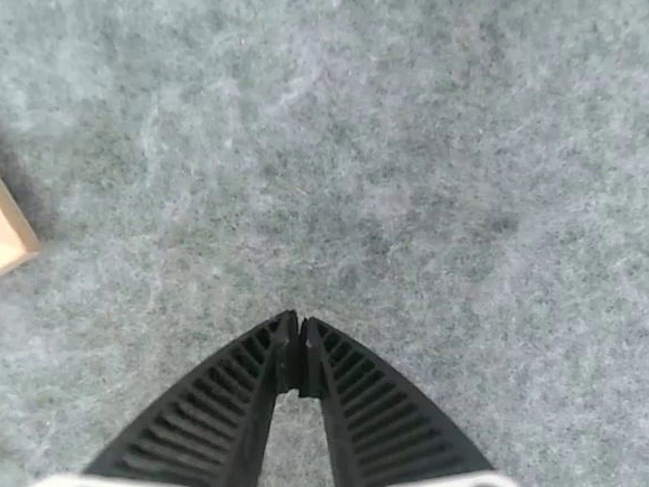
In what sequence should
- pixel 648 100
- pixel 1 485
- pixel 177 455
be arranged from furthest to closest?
1. pixel 648 100
2. pixel 1 485
3. pixel 177 455

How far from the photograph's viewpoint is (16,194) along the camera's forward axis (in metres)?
0.135

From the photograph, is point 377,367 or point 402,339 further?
point 402,339

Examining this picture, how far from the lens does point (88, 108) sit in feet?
0.445

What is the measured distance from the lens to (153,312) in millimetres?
140

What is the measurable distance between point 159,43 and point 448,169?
8.8 centimetres

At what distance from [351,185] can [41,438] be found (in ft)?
0.358

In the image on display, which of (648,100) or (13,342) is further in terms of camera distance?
(648,100)

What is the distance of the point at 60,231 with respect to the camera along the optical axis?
13.6 centimetres

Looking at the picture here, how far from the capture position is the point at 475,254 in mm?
151

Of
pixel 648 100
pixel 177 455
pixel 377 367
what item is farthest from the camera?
pixel 648 100

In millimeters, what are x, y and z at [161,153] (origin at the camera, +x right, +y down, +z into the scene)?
(-44, -24, 138)

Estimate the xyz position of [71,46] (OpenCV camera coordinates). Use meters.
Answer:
(-0.067, -0.052, 0.135)

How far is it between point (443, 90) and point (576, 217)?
0.056m

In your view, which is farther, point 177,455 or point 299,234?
point 299,234

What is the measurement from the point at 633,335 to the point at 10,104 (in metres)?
0.191

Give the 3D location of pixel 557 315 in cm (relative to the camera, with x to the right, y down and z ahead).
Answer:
(7.1, 2.2, 15.5)

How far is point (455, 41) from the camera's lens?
0.148m

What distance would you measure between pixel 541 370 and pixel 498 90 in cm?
8.5

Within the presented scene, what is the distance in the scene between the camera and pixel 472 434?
0.154m

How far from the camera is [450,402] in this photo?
0.152m

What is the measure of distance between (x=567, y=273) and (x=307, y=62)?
0.327 feet

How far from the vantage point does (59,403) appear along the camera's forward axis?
5.41 inches
